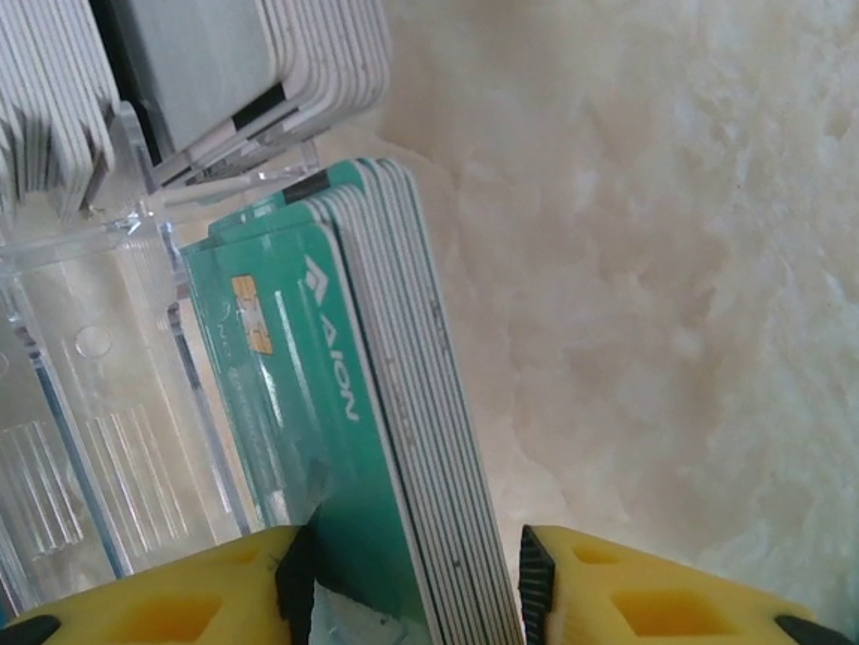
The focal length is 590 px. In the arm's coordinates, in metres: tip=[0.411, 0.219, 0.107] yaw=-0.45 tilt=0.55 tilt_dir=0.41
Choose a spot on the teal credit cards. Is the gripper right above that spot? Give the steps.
Teal credit cards: pixel (385, 461)
Going straight down, the gripper lands at: (418, 555)
Error right in the image: about -0.011 m
Error up in the image: about 0.020 m
Image right, in the arm's axes = (cos(yaw), sin(yaw)) = (cos(-0.45), sin(-0.45)) = (0.900, -0.435)
Image up, in the arm's axes = (-sin(yaw), cos(yaw)) = (0.435, 0.900)
Move = error right * image right + error up * image up = -0.011 * (0.900, -0.435) + 0.020 * (0.435, 0.900) = (-0.001, 0.023) m
Goal = tip + move = (0.411, 0.219) + (-0.001, 0.023) = (0.410, 0.242) m
Length of the move = sqrt((-0.001)^2 + 0.023^2) = 0.023 m
Lined up (within 0.02 m)? 0.023 >= 0.02, so no
